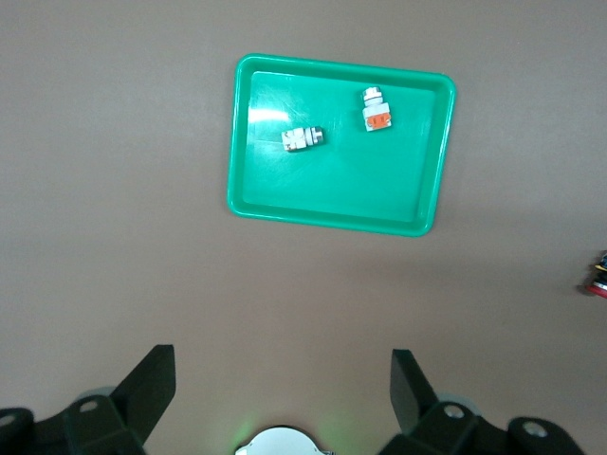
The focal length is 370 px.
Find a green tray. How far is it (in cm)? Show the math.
Pixel: (374, 182)
Edges: (232, 132), (444, 157)
Size in the image = sqrt((444 - 232)^2 + (157 - 132)^2) = 213 px
True size ≈ 33.6 cm
Depth = focal length * true size / size in the image = 370 * 33.6 / 213 = 58.4 cm
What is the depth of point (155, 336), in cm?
68.3
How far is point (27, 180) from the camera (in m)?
0.629
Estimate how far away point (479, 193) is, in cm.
60.8
